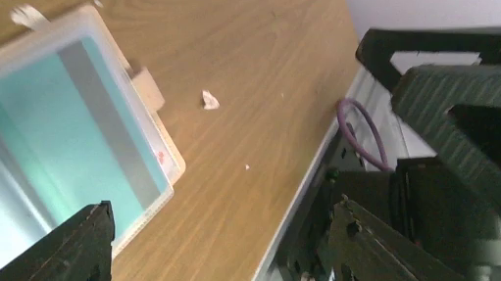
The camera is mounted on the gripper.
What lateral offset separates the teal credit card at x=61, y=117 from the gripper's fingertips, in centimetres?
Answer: 7 centimetres left.
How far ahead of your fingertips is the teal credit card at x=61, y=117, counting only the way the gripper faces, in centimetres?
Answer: 7 centimetres.
